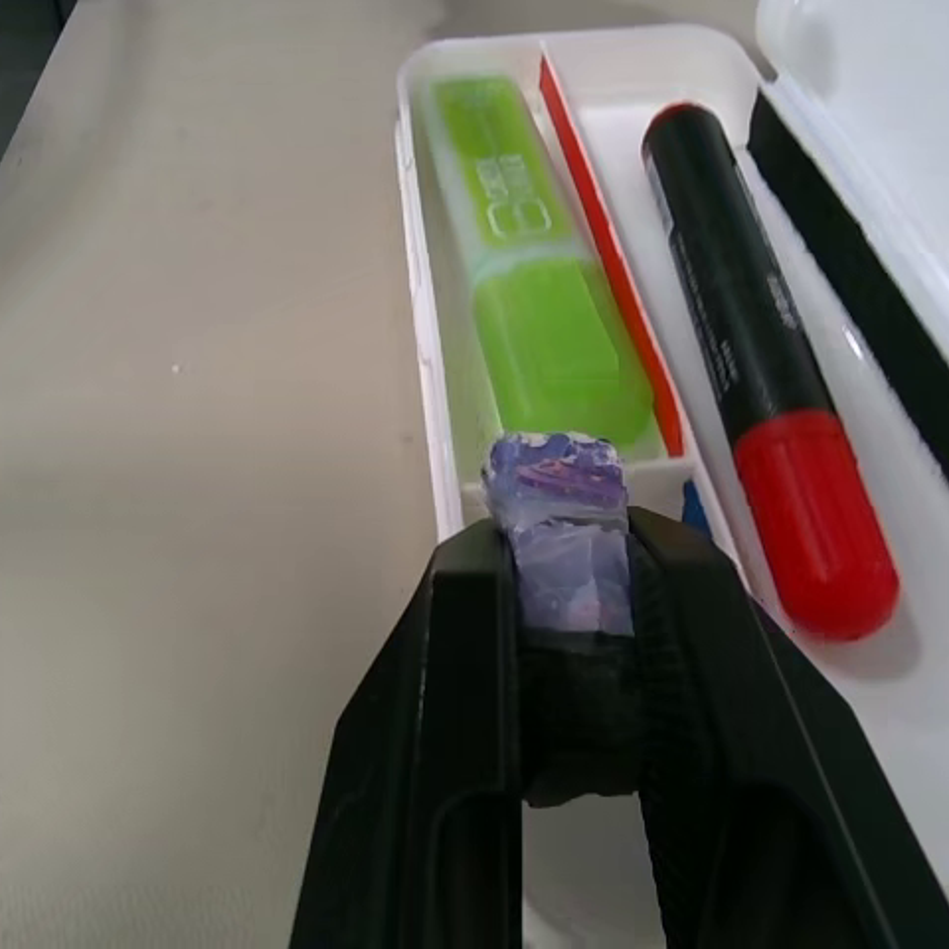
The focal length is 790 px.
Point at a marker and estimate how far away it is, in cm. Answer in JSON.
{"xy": [817, 524], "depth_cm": 12.6}
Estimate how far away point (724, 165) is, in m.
0.172
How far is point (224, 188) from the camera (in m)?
0.204
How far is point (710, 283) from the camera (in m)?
0.156
